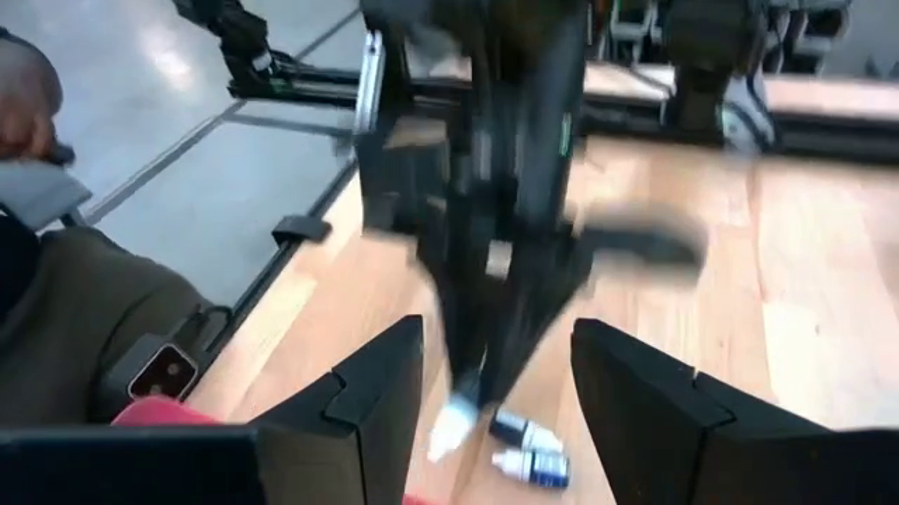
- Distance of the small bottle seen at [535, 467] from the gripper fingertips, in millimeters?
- 212 millimeters
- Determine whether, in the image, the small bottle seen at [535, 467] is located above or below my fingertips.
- below
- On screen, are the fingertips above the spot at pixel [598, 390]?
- yes
